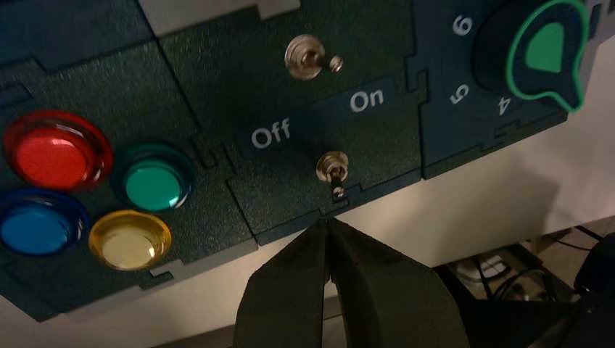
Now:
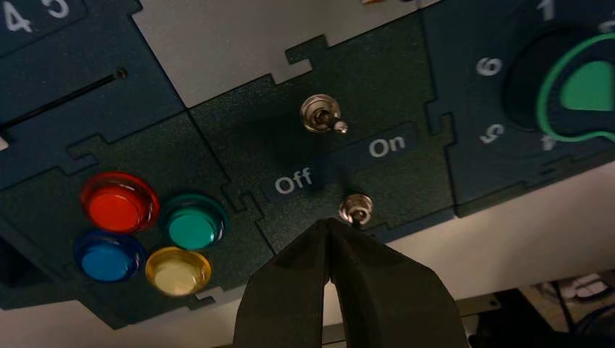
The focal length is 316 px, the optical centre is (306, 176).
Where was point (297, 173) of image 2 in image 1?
[276, 125]
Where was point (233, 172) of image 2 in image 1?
[206, 119]
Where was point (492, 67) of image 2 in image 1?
[465, 27]
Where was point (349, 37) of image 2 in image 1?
out of view
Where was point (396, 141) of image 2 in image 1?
[376, 95]
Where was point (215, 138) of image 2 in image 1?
[187, 76]
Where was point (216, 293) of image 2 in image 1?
[175, 267]
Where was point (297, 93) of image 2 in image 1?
[283, 32]
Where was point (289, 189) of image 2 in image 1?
[265, 143]
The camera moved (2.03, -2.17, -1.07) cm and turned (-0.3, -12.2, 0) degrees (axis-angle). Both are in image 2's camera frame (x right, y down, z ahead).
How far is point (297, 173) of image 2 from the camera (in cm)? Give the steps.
Match in image 1: (276, 125)
Lens distortion: small
Without the rotation = (276, 125) rotated by (0.3, 12.2, 0) degrees = (344, 123)
Disparity in y = 123 − 173 = -50 px
Pixels from centre = 123 − 176 = -53 px
Depth = (focal length × move down − pixels from centre × move ahead) / disparity = (316 × (-2.17) − (-53) × (-1.07)) / (-50) = (-685.72 − 56.71) / (-50) = -742.43 / (-50) = 14.8 cm
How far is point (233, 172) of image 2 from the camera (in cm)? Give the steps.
Match in image 1: (206, 119)
Lens distortion: small
Without the rotation = (206, 119) rotated by (0.3, 12.2, 0) degrees = (276, 120)
Disparity in y = 120 − 172 = -52 px
Pixels from centre = 120 − 176 = -56 px
Depth = (focal length × move down − pixels from centre × move ahead) / disparity = (316 × (-2.17) − (-56) × (-1.07)) / (-52) = (-685.72 − 59.92) / (-52) = -745.64 / (-52) = 14.3 cm
